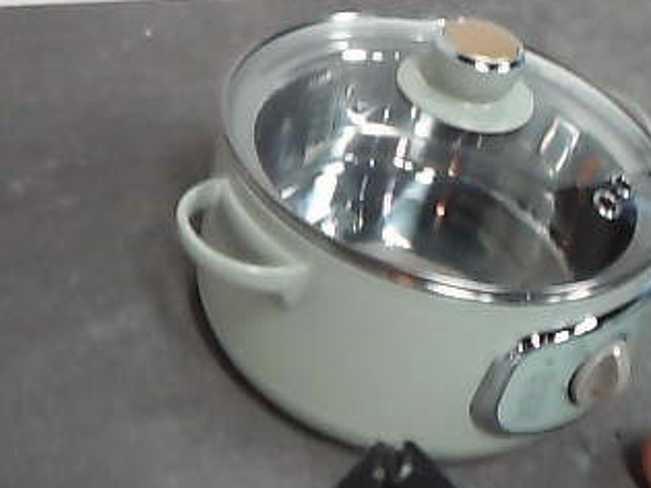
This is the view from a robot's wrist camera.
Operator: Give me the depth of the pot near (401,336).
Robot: approx. 41.0 cm
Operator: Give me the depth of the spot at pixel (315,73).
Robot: approx. 52.0 cm
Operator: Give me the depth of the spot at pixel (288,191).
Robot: approx. 52.7 cm
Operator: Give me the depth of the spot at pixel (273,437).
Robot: approx. 49.1 cm
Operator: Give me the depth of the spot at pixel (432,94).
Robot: approx. 45.3 cm
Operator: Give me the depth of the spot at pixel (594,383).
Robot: approx. 43.8 cm
